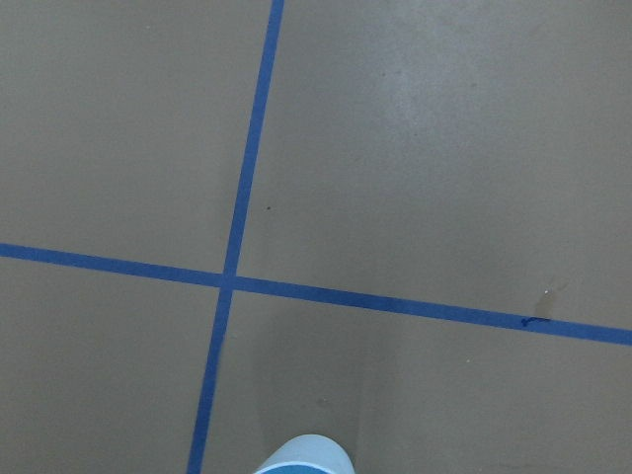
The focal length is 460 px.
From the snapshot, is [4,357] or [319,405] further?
[4,357]

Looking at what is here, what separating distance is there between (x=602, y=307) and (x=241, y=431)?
264mm

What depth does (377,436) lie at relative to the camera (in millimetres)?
312

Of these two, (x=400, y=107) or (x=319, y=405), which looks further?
(x=400, y=107)

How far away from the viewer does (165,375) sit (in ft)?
1.076

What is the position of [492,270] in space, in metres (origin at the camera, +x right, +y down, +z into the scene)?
(0.124, 0.024, 0.321)

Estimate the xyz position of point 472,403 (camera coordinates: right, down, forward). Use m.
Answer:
(0.106, 0.115, 0.310)

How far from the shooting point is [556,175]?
0.326 metres

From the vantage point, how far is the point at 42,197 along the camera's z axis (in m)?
0.352

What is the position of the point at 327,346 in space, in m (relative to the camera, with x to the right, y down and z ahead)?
(0.008, 0.078, 0.322)

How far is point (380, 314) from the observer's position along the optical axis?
32.2 centimetres

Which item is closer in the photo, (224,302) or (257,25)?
(224,302)

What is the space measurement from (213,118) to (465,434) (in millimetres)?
290

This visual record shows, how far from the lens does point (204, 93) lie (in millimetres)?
354

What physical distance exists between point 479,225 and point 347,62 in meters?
0.158

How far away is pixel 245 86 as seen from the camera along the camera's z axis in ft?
1.155

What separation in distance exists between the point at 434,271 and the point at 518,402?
10.4 centimetres

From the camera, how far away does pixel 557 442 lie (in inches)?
11.93

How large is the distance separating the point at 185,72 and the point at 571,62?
0.958 ft

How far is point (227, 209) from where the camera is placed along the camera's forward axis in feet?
1.117

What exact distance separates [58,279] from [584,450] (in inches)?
15.36
